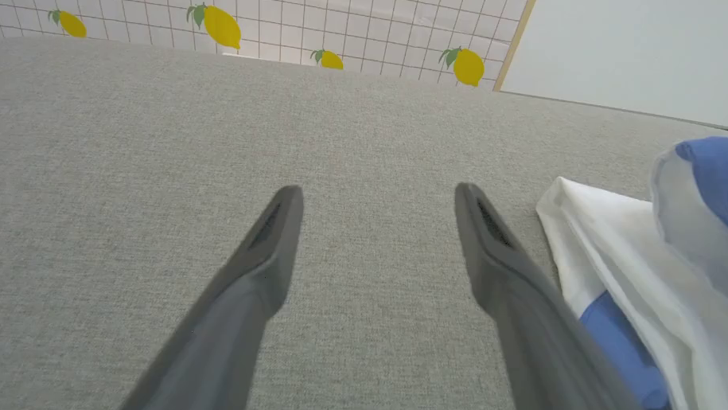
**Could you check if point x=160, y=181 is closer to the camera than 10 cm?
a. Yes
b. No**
b.

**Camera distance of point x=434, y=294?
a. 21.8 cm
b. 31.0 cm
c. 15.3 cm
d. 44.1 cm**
a.

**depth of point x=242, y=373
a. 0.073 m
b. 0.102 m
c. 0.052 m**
a.

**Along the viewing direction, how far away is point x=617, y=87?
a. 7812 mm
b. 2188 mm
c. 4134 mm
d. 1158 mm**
d.

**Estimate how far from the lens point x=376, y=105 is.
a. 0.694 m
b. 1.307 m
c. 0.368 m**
c.

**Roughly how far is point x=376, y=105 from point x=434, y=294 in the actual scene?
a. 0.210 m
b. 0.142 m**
a.

